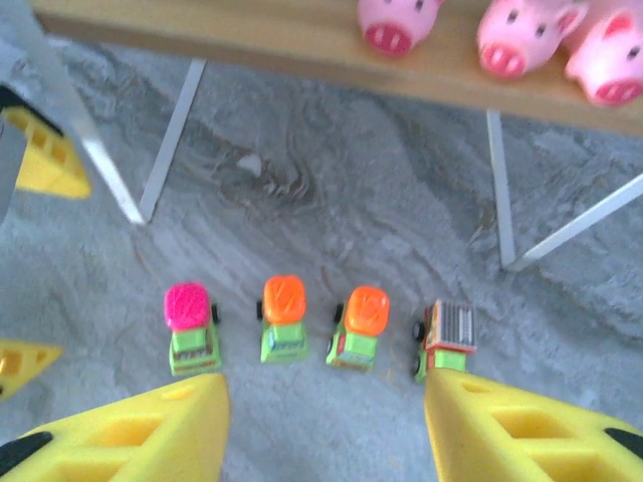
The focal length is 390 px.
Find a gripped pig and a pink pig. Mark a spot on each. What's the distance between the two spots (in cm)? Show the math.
Gripped pig: at (604, 47), depth ~ 14.6 cm
Pink pig: at (394, 25), depth ~ 14.3 cm
Gap across the image ~ 8.0 cm
Depth gap = 14.6 - 14.3 = 0.3 cm
Distance = sqrt(gap across the image**2 + depth gap**2) = sqrt(8.0**2 + 0.3**2) = 8.0 cm
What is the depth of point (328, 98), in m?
0.36
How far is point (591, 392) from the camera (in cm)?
27.3
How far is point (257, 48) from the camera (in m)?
0.15
